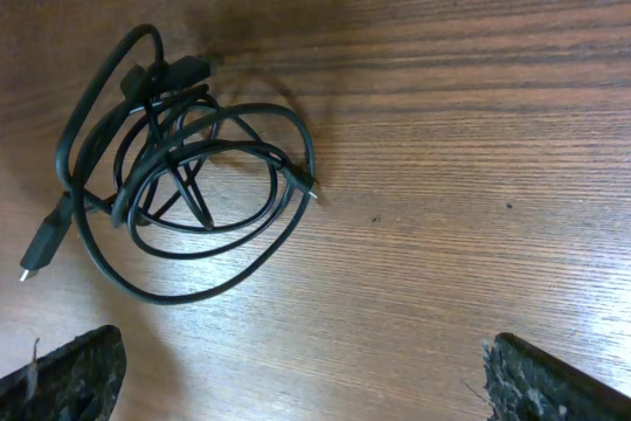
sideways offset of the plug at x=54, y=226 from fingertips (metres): left: 0.103
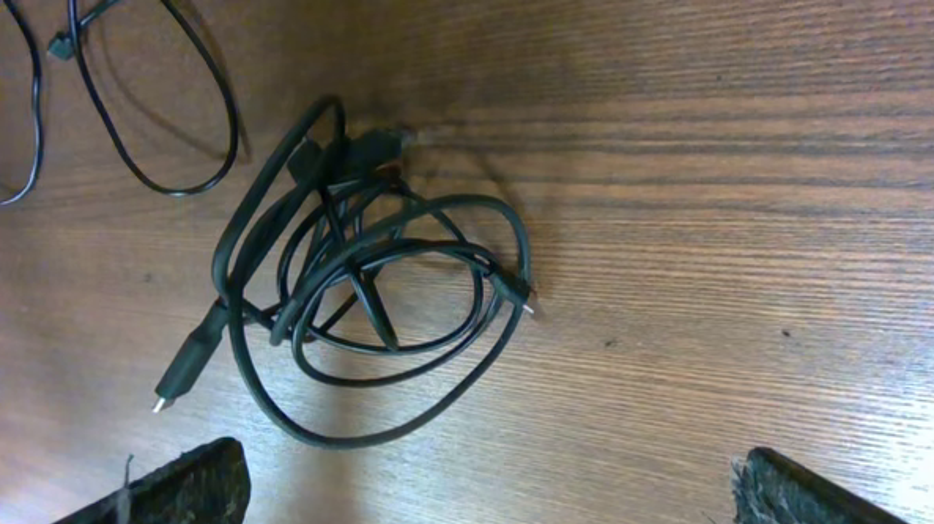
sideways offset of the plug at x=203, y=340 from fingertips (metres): left: 0.094
